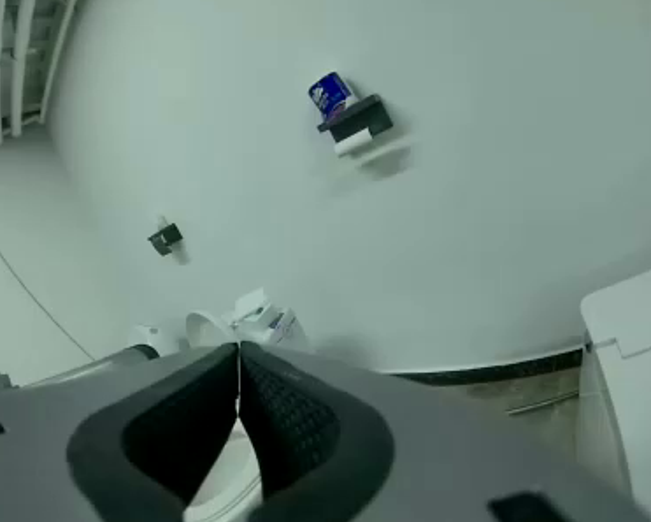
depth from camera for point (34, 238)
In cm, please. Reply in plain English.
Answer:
It's about 120.2 centimeters away.
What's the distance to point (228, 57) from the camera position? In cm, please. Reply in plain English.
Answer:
Around 66.9 centimeters.
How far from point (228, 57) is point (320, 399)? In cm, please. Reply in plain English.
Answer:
Estimated: 96.4 centimeters.
